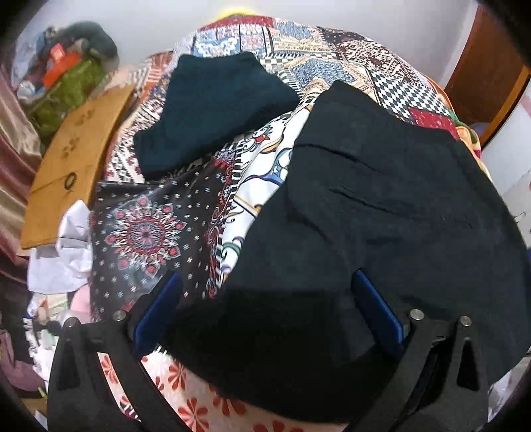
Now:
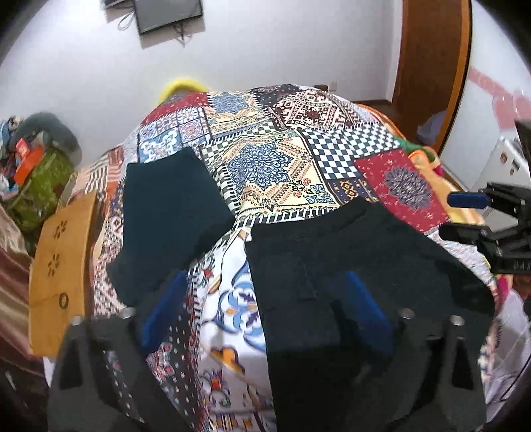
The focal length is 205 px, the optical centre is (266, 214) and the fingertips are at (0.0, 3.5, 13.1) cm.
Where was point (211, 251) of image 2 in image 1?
[265, 125]
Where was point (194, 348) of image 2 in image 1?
[220, 217]
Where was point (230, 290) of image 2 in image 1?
[291, 147]
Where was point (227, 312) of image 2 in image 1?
[285, 167]
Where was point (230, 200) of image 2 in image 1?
[292, 90]
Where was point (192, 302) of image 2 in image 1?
[231, 169]
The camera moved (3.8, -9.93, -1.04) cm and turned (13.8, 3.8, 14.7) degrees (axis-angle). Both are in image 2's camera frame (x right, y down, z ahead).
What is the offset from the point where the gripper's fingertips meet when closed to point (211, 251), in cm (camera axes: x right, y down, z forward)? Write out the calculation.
In image 1: (265, 125)
Lens distortion: too large to triangulate
Depth ≈ 27.1 cm
Right of the camera ≈ -7.6 cm
Down from the camera ≈ 5.1 cm
Offset = (right, down, depth) - fingertips = (-7.6, 5.1, 27.1) - (0.0, 3.5, 13.1) = (-7.6, 1.6, 14.0) cm
Would the fingertips close on that exact spot? no
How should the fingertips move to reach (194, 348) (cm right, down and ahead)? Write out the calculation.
In image 1: (220, 217)
Lens distortion: too large to triangulate
Depth ≈ 19.9 cm
Right of the camera ≈ -8.7 cm
Down from the camera ≈ 16.2 cm
Offset = (right, down, depth) - fingertips = (-8.7, 16.2, 19.9) - (0.0, 3.5, 13.1) = (-8.7, 12.7, 6.8) cm
Would the fingertips close on that exact spot? no
